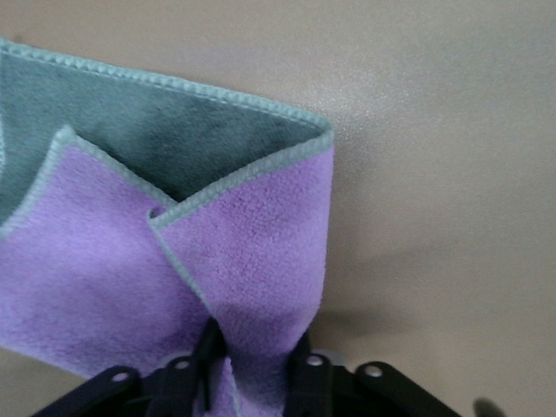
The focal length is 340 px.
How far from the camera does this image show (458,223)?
147mm

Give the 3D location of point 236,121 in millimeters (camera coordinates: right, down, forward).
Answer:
(-18, -36, 137)

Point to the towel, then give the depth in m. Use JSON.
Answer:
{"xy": [252, 260], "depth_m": 0.123}

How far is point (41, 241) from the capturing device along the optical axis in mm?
145

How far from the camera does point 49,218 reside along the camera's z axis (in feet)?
0.47

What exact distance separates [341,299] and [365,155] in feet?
0.21

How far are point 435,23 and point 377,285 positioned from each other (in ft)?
0.36

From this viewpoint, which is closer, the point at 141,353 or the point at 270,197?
the point at 270,197

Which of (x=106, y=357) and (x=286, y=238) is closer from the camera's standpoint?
(x=286, y=238)

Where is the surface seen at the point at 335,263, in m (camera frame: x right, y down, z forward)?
(0.025, 0.024, 0.149)

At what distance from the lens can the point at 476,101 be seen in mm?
137

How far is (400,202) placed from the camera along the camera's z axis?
0.473 ft

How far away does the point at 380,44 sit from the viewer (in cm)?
13.3

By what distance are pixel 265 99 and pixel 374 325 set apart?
11.1 centimetres

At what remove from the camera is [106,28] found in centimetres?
12.9

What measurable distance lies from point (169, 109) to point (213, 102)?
1.8 centimetres

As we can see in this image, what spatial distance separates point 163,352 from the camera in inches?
5.93
